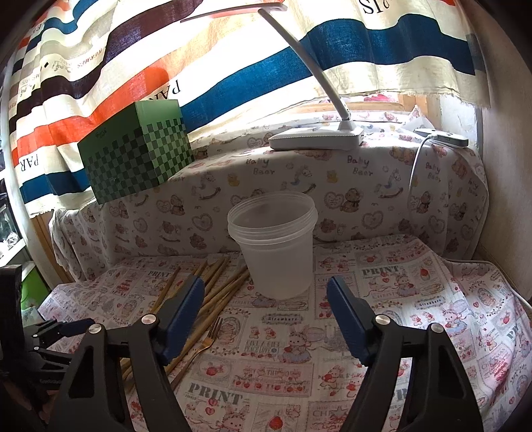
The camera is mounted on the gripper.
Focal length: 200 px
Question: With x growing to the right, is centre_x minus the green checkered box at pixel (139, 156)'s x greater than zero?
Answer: Yes.

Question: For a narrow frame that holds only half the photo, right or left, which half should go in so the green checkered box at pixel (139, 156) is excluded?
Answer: Right.

